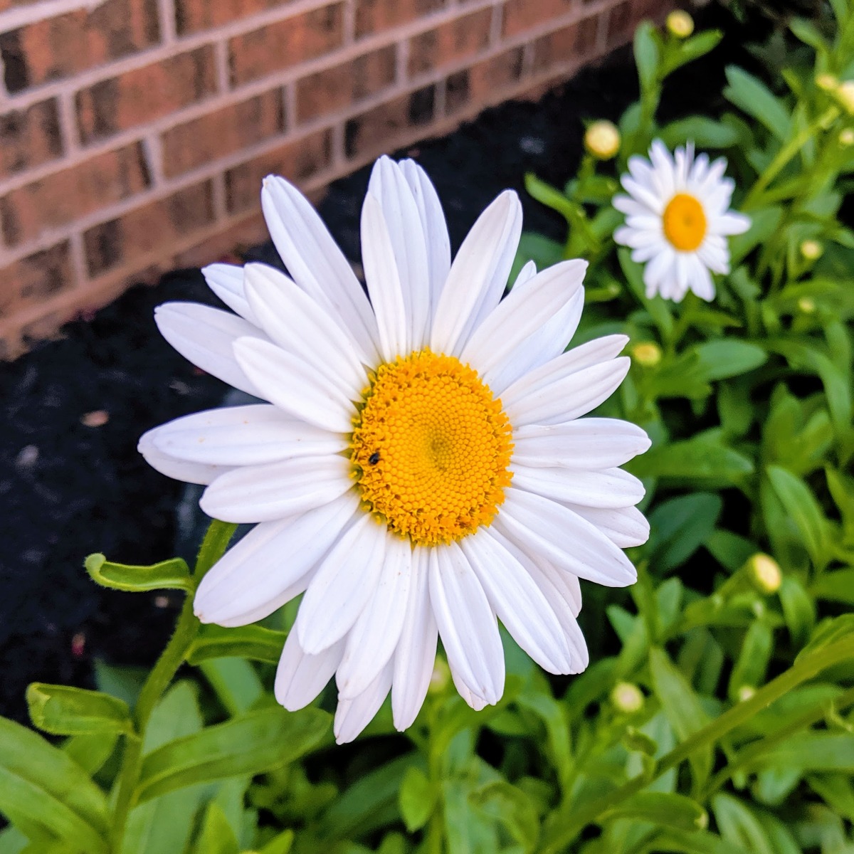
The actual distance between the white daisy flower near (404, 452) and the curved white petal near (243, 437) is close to 3 centimetres.
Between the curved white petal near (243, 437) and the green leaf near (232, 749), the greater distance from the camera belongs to the green leaf.
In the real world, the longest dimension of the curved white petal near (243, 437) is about 3 centimetres.
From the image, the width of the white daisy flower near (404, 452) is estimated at 6 centimetres.
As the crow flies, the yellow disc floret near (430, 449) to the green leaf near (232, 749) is 6 centimetres.
